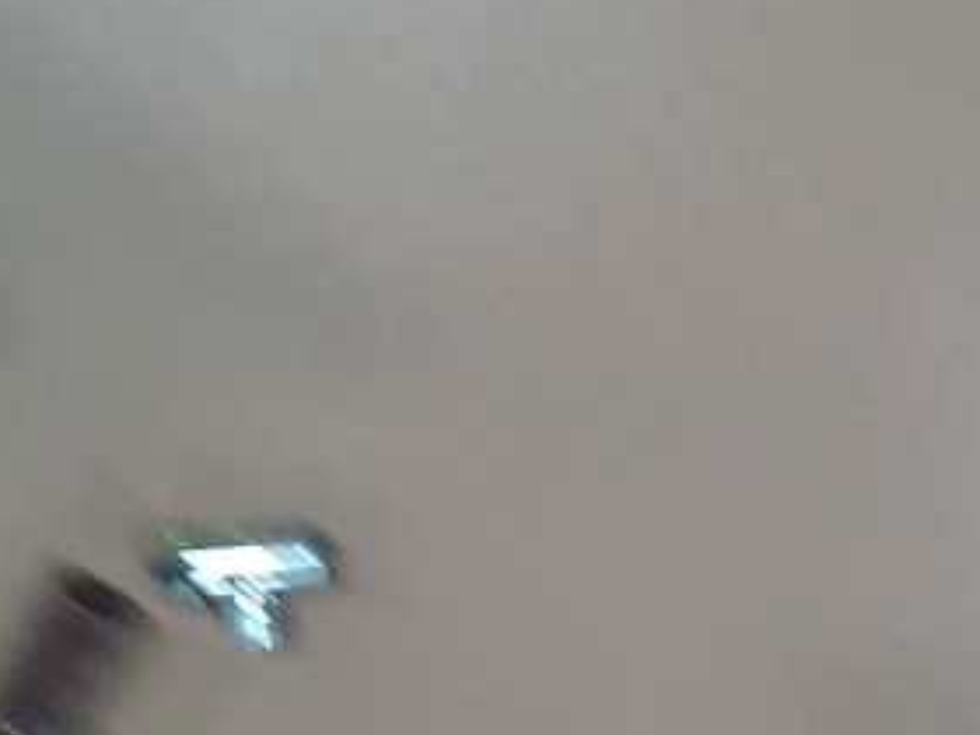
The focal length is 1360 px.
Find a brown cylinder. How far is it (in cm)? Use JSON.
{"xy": [75, 642], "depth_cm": 47.1}
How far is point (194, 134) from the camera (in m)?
0.469
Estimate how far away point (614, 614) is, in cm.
48.8
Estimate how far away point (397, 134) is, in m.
0.466
